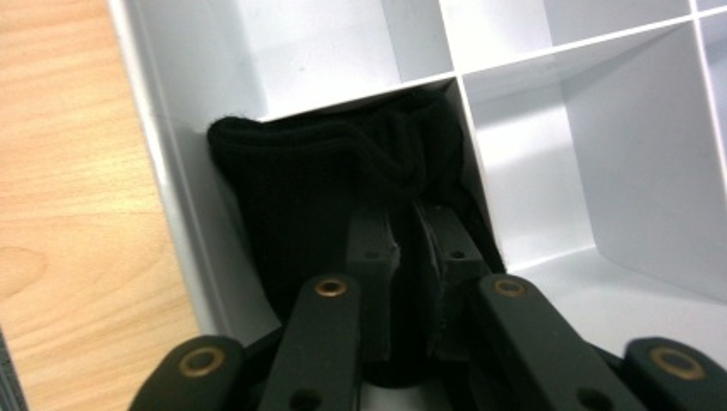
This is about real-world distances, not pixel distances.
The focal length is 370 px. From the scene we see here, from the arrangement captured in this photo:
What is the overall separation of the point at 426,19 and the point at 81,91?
123 millimetres

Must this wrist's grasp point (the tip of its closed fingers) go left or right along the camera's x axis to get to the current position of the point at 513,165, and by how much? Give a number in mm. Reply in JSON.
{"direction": "right", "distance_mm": 49}

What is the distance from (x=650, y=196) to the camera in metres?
0.11

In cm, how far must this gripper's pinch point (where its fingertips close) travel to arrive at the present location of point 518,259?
6.3

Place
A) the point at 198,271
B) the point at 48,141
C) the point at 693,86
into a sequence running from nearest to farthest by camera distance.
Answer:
the point at 198,271, the point at 693,86, the point at 48,141

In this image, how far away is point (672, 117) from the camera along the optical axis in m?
0.10

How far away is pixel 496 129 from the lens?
0.14 metres

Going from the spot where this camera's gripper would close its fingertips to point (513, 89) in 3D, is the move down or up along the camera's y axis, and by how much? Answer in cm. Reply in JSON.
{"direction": "up", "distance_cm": 4.9}

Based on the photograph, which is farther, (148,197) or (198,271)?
(148,197)

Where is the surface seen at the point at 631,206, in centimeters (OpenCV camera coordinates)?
(8.9, 0.0, 12.2)

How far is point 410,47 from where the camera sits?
0.418ft

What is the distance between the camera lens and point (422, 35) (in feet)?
0.36

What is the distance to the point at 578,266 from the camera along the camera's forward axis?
14.2cm

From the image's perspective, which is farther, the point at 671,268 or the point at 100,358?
the point at 100,358

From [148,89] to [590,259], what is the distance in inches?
6.05

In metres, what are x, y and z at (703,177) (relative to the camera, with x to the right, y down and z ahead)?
(0.089, -0.007, 0.096)

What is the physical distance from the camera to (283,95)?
5.42 inches

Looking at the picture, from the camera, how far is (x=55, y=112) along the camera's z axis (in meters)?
0.13

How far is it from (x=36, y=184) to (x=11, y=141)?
0.056ft

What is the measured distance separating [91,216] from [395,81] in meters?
0.12

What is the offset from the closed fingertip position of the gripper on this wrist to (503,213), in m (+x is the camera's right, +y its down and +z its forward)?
(0.045, -0.005, 0.032)

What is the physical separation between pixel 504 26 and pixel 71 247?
18.3 cm

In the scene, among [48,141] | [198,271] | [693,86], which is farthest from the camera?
[48,141]

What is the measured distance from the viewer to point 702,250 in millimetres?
101

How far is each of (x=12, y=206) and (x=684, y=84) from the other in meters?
0.22

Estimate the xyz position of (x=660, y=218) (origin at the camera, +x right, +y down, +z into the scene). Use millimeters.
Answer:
(90, 4, 112)
